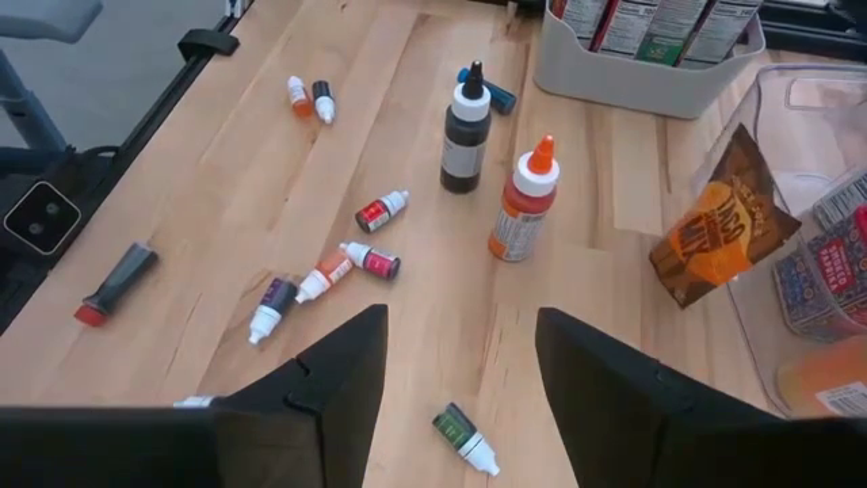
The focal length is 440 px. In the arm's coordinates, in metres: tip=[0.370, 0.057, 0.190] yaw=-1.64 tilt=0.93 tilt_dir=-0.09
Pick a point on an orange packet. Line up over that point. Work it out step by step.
Orange packet: at (715, 233)
Going straight down, the gripper lands at: (436, 448)
Error right in the picture ~ 0.181 m
Error up in the picture ~ 0.119 m
Picture right, in the arm's axes = (cos(yaw), sin(yaw)) = (cos(-1.64), sin(-1.64)) = (-0.069, -0.998)
Picture up, in the arm's axes = (-sin(yaw), cos(yaw)) = (0.998, -0.069)
Move = error right * picture right + error up * picture up = 0.181 * (-0.069, -0.998) + 0.119 * (0.998, -0.069) = (0.106, -0.189) m
New position = tip + move = (0.370, 0.057) + (0.106, -0.189) = (0.476, -0.132) m
Distance to move = sqrt(0.106**2 + (-0.189)**2) = 0.217 m
Lined up to begin with (within 0.02 m)? 0.217 >= 0.02, so no
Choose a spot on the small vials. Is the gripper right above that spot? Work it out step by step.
Small vials: at (325, 277)
Going straight down, the gripper lands at: (436, 448)
Error right in the picture ~ -0.081 m
Error up in the picture ~ 0.112 m
Picture right, in the arm's axes = (cos(yaw), sin(yaw)) = (cos(-1.64), sin(-1.64)) = (-0.069, -0.998)
Picture up, in the arm's axes = (-sin(yaw), cos(yaw)) = (0.998, -0.069)
Move = error right * picture right + error up * picture up = -0.081 * (-0.069, -0.998) + 0.112 * (0.998, -0.069) = (0.117, 0.073) m
New position = tip + move = (0.370, 0.057) + (0.117, 0.073) = (0.487, 0.130) m
Distance to move = sqrt(0.117**2 + 0.073**2) = 0.138 m
Lined up (within 0.02 m)? 0.138 >= 0.02, so no
